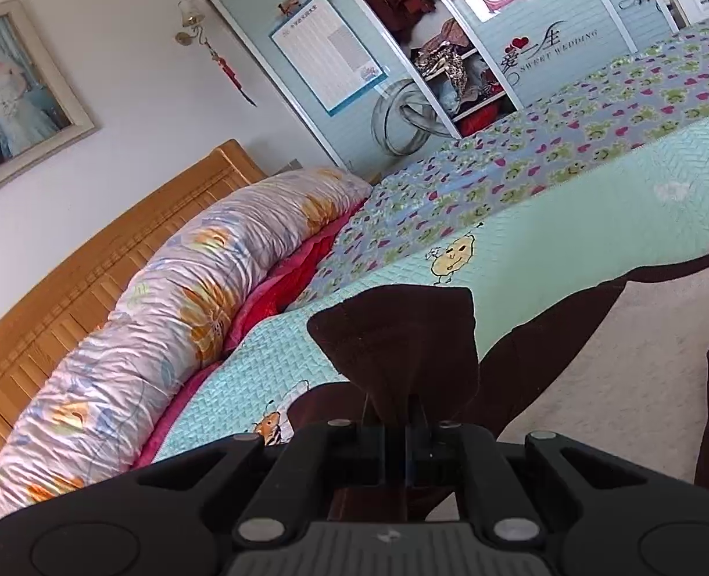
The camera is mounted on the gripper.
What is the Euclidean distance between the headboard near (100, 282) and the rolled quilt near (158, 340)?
0.53 m.

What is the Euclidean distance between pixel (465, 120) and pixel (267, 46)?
1.23 m.

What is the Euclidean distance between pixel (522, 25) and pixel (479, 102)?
0.49 m.

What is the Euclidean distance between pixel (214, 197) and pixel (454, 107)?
1.35 m.

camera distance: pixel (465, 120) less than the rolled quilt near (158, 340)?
No.

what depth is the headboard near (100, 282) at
1.17 m.

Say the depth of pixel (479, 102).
2.07 m.

